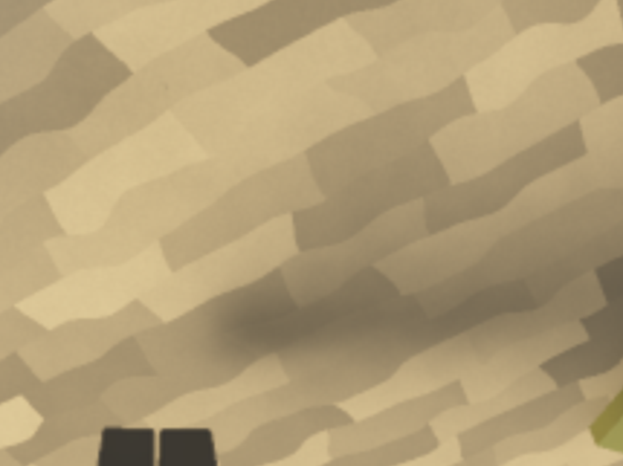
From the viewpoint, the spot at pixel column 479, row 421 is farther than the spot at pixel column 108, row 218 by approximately 4.3 centimeters.
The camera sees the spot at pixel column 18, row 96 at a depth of 13.8 centimeters.
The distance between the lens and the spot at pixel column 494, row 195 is 16.2 centimeters.
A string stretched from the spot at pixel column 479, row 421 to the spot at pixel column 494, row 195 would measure 5.9 centimeters.
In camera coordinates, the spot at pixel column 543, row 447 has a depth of 20.5 centimeters.
